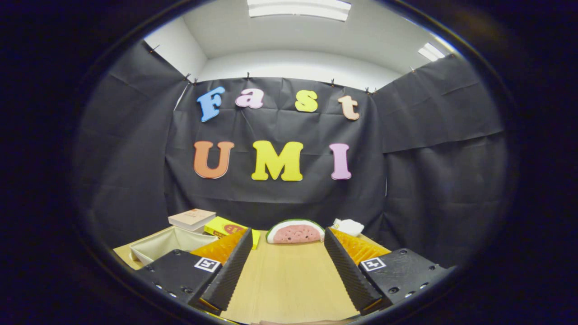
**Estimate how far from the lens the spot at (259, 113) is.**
109.0 cm

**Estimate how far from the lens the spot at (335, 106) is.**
117.5 cm

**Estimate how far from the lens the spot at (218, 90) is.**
111.4 cm

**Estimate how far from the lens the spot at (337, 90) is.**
122.4 cm

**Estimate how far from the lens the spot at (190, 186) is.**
90.7 cm

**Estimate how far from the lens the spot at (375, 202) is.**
102.8 cm

